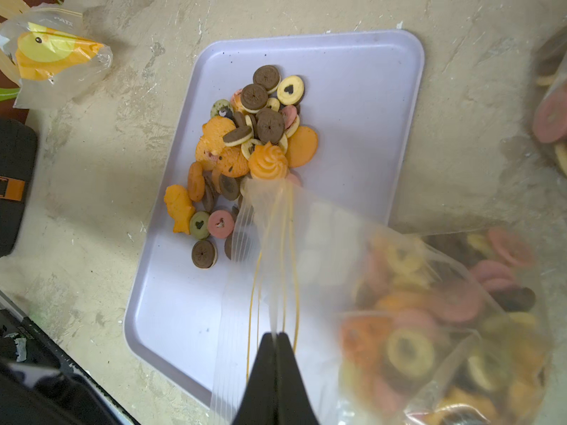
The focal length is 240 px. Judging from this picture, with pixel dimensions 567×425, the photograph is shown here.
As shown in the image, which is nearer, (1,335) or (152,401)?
(152,401)

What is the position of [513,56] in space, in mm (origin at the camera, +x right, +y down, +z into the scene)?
(189, -120, 206)

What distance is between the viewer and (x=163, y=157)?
32.8cm

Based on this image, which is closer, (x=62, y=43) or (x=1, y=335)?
(x=62, y=43)

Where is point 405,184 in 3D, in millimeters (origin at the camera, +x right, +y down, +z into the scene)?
(109, -23, 219)

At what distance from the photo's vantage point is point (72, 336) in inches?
13.48

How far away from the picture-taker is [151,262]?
30.4cm

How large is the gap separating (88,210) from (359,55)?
1.431 feet

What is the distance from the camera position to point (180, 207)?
28.2 cm

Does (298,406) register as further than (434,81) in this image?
No

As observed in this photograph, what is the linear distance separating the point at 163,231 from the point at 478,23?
1.262 feet

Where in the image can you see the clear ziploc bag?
[448,331]

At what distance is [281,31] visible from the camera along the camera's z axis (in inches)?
11.40

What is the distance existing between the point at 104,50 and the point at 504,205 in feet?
1.746

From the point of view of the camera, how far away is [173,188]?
28.7 cm

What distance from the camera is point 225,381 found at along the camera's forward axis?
0.245 metres

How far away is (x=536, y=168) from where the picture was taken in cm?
19.1

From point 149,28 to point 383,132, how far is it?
16.00 inches
